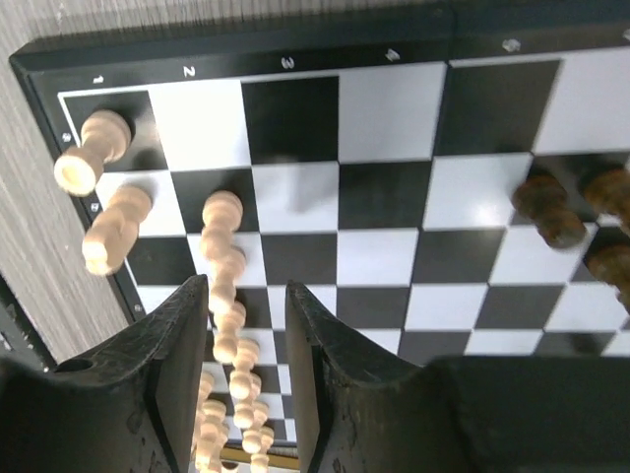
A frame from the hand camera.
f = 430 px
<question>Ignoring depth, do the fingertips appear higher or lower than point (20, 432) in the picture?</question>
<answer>higher</answer>
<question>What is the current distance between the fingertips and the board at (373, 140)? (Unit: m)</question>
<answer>0.067 metres</answer>
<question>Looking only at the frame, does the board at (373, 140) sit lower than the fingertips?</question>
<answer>no</answer>
